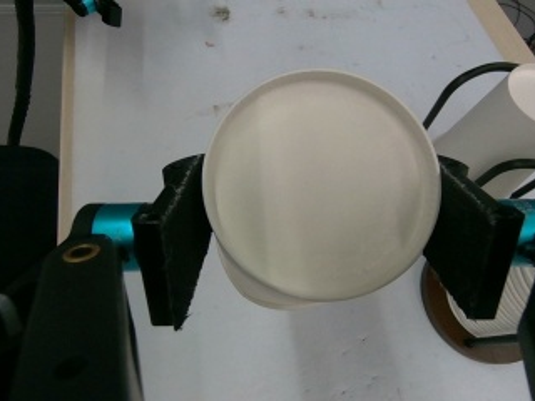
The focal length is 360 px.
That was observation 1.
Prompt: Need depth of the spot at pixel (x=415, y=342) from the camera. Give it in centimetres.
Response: 29.0 centimeters

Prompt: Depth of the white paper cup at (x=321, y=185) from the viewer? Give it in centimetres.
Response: 9.8 centimeters

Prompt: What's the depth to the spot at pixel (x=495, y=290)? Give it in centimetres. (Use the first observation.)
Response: 7.9 centimeters

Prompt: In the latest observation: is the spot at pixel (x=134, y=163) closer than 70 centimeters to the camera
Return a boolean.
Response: true

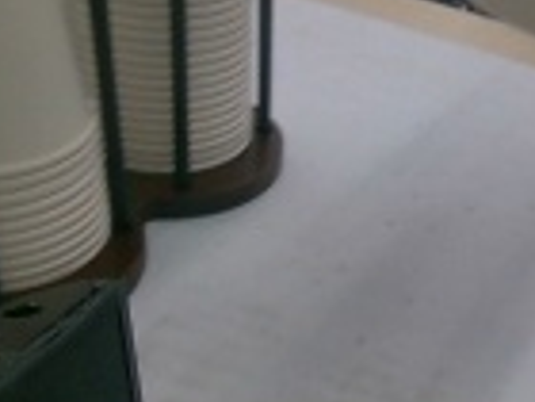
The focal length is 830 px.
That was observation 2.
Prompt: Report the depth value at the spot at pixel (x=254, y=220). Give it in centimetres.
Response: 38.0 centimeters

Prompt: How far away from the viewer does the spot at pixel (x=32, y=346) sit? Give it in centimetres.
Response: 8.4 centimeters

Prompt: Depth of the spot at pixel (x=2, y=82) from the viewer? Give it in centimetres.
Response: 28.3 centimeters

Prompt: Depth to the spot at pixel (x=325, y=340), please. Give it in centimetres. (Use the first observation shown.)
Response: 28.8 centimeters

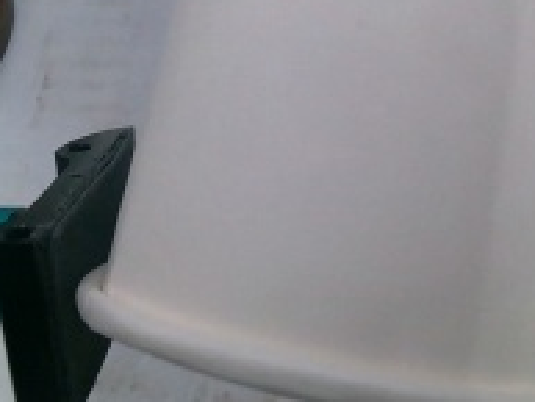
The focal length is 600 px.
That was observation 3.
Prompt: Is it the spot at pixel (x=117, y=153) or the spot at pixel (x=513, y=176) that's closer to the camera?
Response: the spot at pixel (x=513, y=176)

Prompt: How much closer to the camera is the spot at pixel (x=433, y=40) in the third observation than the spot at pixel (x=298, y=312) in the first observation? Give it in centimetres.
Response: 22.4 centimeters

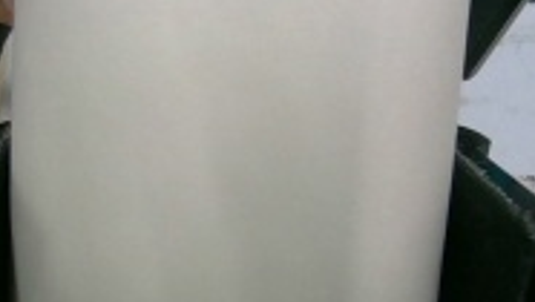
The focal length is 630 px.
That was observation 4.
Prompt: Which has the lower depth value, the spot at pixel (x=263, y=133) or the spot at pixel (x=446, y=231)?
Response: the spot at pixel (x=263, y=133)

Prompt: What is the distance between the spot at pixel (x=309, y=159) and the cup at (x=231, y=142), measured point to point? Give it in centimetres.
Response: 1.0 centimeters

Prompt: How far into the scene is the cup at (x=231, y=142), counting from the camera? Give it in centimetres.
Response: 7.7 centimeters

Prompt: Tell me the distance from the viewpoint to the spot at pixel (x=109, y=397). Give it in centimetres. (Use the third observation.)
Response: 23.1 centimeters

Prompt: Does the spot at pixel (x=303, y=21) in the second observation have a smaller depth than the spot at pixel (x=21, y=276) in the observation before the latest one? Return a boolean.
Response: false

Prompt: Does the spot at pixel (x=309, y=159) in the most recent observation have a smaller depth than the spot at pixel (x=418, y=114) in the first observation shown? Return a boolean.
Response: true

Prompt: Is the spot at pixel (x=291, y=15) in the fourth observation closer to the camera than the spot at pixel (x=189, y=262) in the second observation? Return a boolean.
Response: true

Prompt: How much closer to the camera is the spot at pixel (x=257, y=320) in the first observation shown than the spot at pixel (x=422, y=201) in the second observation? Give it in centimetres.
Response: 10.5 centimeters

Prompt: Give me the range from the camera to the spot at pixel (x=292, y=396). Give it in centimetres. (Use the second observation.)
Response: 28.8 centimeters

